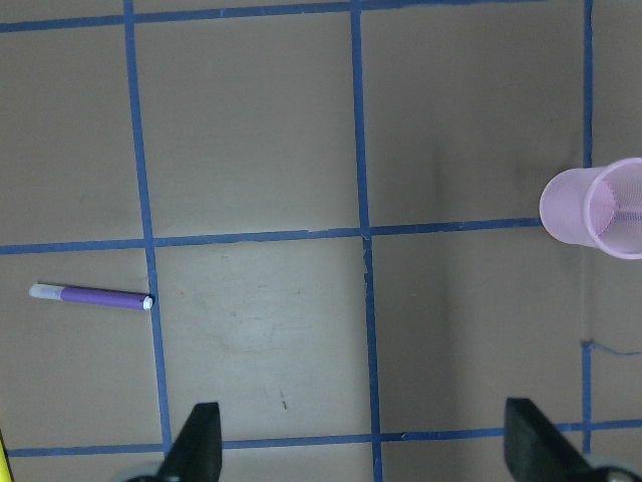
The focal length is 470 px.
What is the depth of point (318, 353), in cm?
52.4
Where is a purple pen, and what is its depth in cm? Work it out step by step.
Position in the image: (47, 291)
Opposite edges: (29, 289), (153, 303)
Apparent size = √((153 − 29)² + (303 − 289)²) = 125 px
Physical size ≈ 13.9 cm
Depth = focal length × physical size ÷ apparent size = 470 × 13.9 ÷ 125 = 52.3 cm
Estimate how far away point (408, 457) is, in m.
0.536
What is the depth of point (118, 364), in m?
0.527
